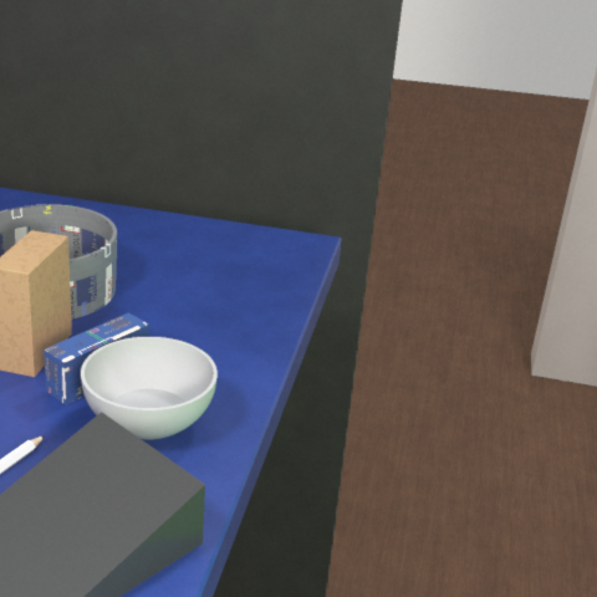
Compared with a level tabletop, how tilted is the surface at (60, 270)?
90 deg.

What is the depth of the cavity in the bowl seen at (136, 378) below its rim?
0.03m.

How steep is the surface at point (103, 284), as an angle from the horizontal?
88 deg.

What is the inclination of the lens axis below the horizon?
28 deg.

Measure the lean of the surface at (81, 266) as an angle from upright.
1 deg.

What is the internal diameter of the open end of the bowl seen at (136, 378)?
0.08m.

